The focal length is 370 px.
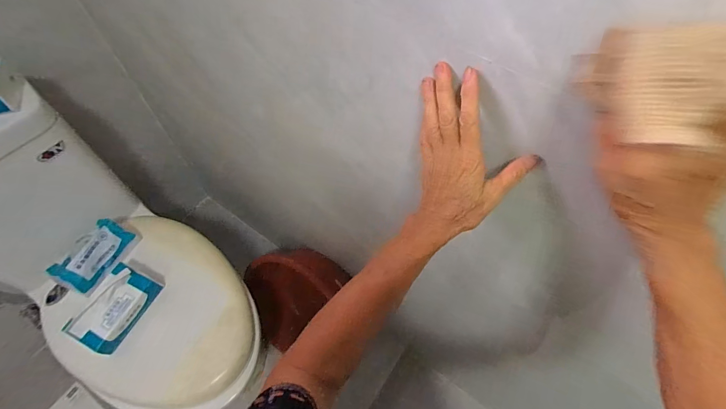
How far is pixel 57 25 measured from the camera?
73.6 cm

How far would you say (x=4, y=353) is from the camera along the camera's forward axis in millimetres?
1029

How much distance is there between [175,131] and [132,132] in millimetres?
151

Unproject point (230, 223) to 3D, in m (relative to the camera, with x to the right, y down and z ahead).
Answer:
(-0.503, 0.073, 1.396)

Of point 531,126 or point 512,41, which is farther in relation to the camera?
point 531,126

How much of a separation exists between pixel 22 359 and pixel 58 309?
1.771 ft

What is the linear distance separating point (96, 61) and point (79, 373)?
0.685m

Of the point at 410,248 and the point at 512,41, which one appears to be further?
the point at 410,248

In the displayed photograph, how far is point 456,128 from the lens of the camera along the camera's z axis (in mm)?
349

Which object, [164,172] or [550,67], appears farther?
[164,172]

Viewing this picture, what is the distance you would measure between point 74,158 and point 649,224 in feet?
3.478

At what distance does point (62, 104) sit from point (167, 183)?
444 millimetres

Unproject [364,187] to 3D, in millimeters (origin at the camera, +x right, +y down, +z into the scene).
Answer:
(2, -28, 594)

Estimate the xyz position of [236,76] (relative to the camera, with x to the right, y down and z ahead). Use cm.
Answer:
(-42.0, -42.5, 121.3)

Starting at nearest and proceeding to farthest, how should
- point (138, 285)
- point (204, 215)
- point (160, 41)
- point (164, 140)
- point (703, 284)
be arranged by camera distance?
point (703, 284)
point (138, 285)
point (160, 41)
point (164, 140)
point (204, 215)

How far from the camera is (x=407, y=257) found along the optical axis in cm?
35.3

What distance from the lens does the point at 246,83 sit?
125.1 cm

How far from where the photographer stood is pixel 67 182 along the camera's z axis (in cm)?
89.3

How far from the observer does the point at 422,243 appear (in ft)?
1.155

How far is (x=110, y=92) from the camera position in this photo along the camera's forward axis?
0.926 m

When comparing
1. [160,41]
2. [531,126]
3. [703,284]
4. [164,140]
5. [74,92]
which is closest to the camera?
[703,284]

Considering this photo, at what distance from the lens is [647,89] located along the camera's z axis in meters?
0.209

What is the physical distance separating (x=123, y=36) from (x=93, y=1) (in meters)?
0.103
